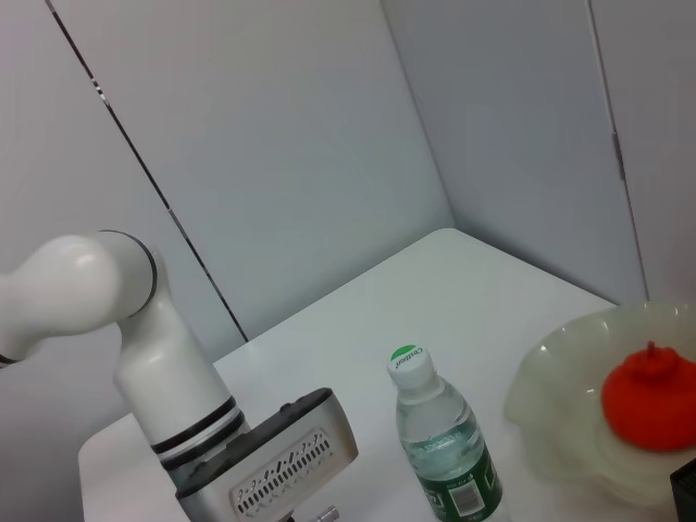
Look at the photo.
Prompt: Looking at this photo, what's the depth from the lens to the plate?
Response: 58.8 cm

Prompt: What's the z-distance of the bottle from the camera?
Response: 47.8 cm

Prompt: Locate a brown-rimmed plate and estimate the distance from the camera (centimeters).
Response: Brown-rimmed plate not found

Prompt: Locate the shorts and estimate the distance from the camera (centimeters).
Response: No shorts in view

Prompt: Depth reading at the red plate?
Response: Not in this picture

